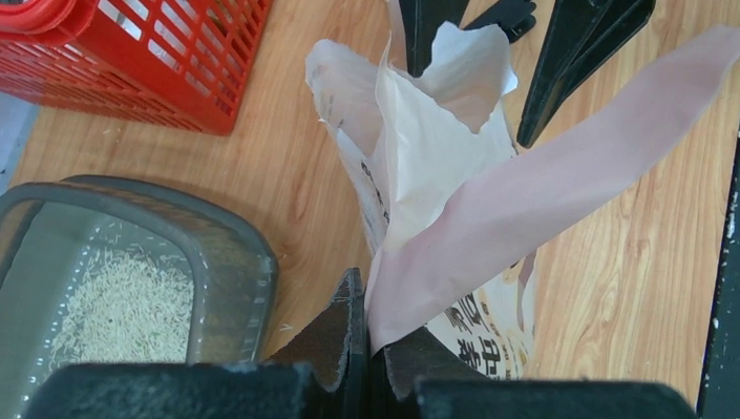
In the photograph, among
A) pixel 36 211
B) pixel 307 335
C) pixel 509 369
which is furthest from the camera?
pixel 36 211

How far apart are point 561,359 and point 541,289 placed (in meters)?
0.058

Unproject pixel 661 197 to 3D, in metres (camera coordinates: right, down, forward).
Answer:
(0.246, -0.010, 0.380)

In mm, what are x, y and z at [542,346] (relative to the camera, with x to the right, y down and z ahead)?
(142, 113, 369)

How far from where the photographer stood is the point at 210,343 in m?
0.315

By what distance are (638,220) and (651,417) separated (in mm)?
403

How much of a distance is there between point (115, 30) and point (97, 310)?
0.287m

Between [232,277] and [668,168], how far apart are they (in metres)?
0.369

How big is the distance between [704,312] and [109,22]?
471 millimetres

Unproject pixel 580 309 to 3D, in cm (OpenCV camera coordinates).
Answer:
(17.4, 8.2, 37.0)

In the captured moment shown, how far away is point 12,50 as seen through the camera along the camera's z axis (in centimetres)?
31.9

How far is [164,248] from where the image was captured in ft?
1.469

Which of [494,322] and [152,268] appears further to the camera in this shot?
[152,268]

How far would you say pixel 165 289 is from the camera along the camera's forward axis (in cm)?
43.5

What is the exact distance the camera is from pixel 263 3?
0.474 m

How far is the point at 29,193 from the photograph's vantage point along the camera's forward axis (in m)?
0.355

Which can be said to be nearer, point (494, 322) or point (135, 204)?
point (494, 322)

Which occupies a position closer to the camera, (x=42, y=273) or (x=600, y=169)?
(x=600, y=169)

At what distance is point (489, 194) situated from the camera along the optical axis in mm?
104

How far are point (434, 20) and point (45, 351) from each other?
478mm

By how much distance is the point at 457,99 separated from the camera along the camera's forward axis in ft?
0.658

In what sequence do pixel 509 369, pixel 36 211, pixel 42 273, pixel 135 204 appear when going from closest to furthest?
pixel 509 369
pixel 135 204
pixel 36 211
pixel 42 273

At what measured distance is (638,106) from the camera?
10.3cm
